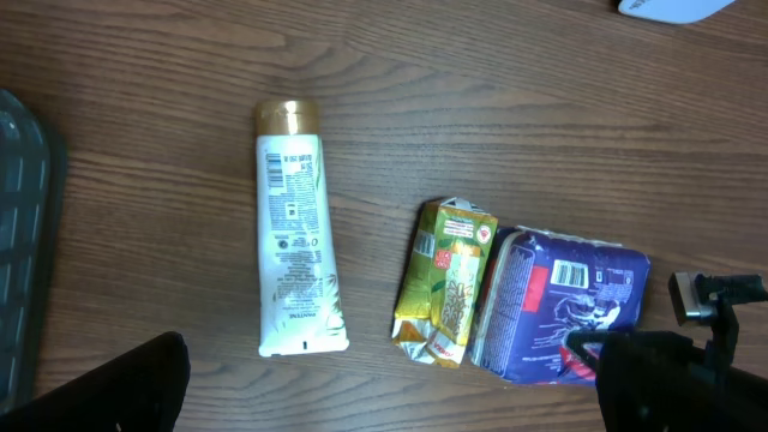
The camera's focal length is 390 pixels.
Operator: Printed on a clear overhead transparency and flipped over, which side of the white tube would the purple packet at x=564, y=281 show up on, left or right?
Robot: left
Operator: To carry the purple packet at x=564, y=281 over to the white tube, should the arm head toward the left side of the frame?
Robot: yes
